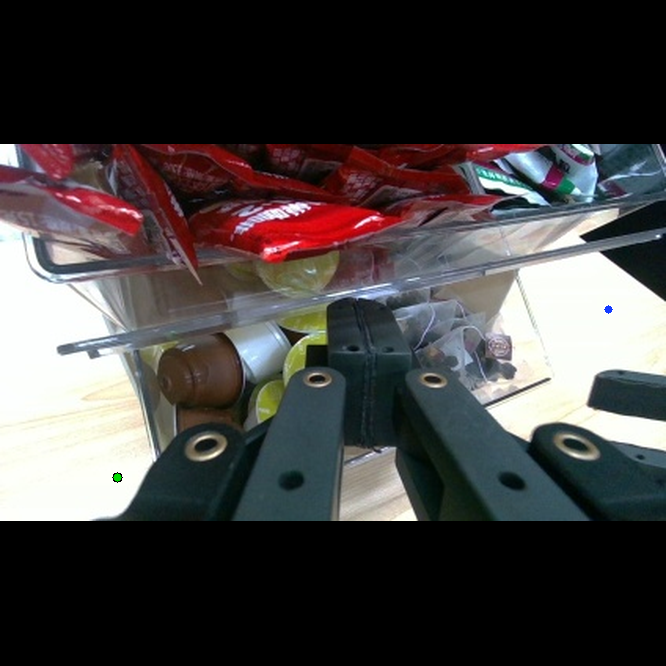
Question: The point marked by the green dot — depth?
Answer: 22.7 centimeters.

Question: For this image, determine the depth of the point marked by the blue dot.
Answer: 43.6 centimeters.

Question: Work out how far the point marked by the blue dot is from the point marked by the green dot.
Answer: 55.7 centimeters.

